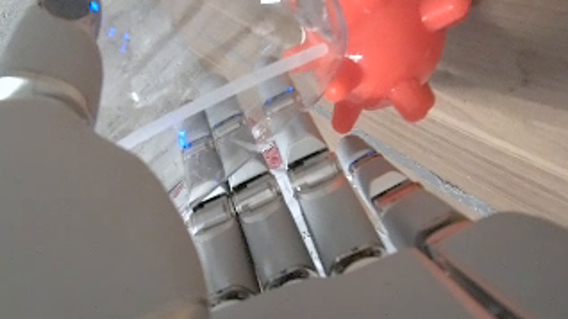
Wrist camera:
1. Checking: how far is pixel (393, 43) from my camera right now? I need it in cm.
approx. 13.9 cm
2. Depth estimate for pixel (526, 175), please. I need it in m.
approx. 0.214 m
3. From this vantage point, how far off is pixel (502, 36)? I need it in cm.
approx. 16.3 cm
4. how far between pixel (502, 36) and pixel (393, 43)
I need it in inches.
approx. 1.9 in
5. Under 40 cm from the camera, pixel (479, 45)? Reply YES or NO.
YES
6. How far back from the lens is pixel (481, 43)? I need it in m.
approx. 0.173 m
